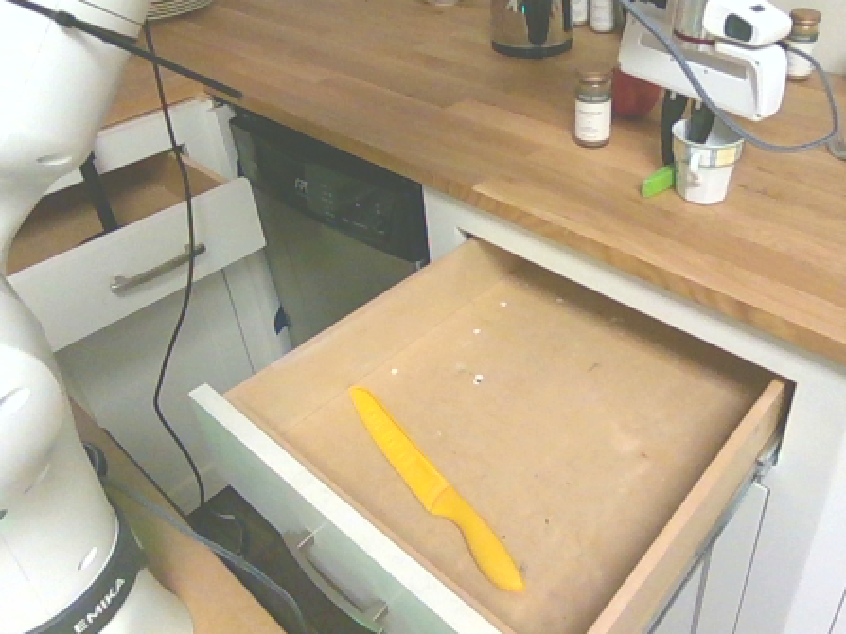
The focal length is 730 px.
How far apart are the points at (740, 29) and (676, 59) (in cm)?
9.7
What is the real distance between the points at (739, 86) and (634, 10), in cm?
16.5
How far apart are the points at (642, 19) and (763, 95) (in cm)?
17.0
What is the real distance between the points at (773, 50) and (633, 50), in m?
0.17
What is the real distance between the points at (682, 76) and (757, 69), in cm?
9.8
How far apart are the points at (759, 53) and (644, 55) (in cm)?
15.1
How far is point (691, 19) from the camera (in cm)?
75.0
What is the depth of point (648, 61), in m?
0.84
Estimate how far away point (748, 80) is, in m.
0.75
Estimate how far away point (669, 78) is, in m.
0.82
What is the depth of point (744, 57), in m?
0.74
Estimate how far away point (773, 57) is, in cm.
73.2
